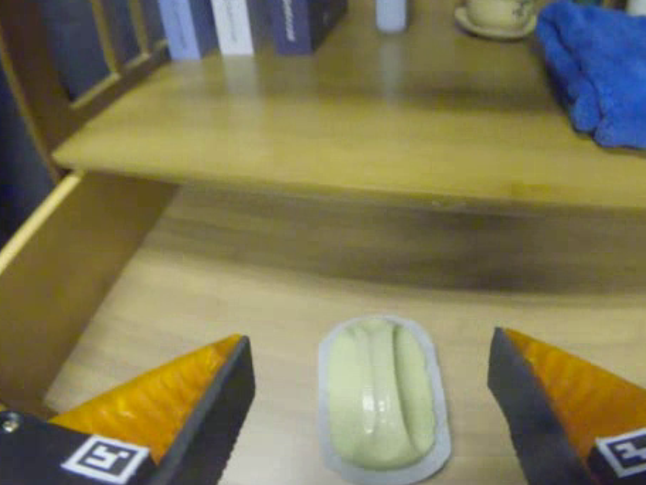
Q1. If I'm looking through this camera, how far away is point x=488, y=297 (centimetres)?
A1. The camera is 31.6 cm from point x=488, y=297.

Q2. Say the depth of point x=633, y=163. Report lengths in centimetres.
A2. That's 23.2 cm.

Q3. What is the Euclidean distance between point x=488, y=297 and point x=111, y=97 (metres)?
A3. I get 0.346 m.

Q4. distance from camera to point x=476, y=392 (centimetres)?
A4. Depth: 26.9 cm.

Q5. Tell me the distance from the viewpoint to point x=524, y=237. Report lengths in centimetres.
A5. It's roughly 35.0 cm from the lens.

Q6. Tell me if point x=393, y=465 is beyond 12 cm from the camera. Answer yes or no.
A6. Yes

